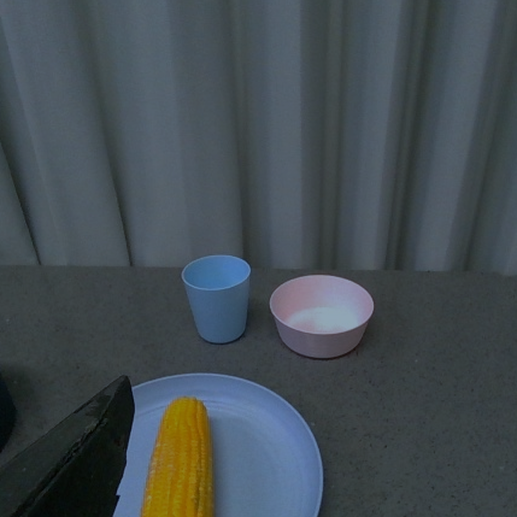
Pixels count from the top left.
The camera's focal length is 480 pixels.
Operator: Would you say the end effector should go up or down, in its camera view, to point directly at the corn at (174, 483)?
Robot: Down.
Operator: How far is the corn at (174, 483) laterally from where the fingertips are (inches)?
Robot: Left 3.4 in.
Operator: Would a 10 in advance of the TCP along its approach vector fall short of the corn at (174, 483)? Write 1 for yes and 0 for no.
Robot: 0
